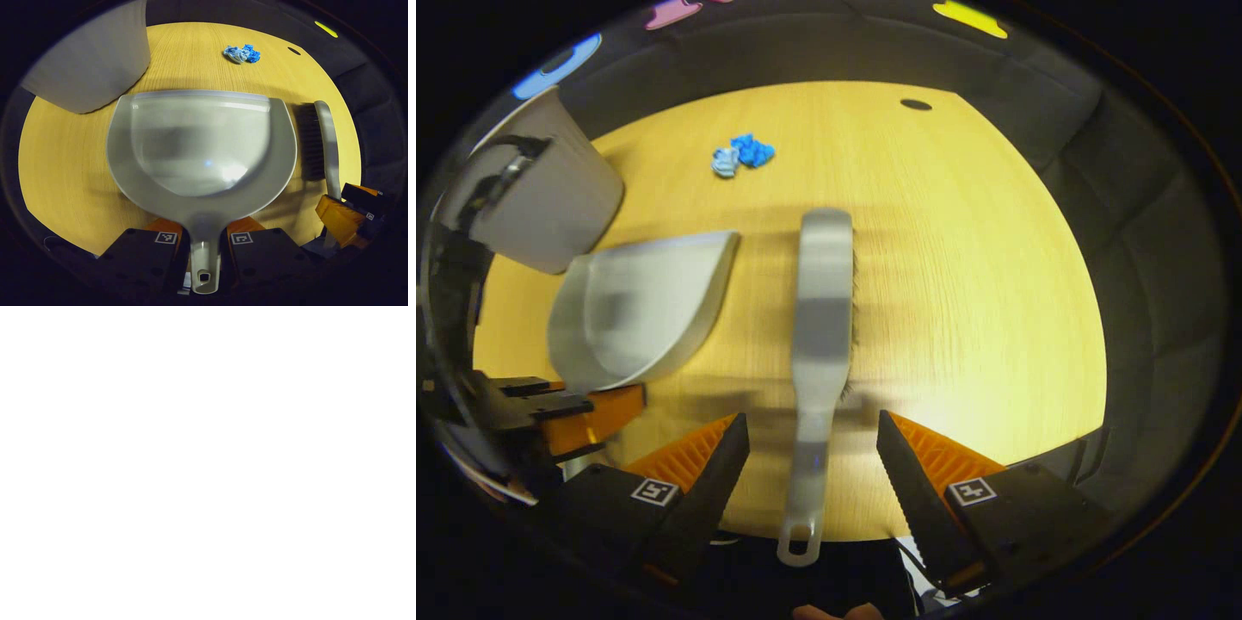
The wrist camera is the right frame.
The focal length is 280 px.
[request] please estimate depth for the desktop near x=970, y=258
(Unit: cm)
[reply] It's 21.9cm away.
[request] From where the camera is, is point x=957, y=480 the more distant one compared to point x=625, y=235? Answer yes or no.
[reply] No
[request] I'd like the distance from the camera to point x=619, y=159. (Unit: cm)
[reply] 28.3cm.
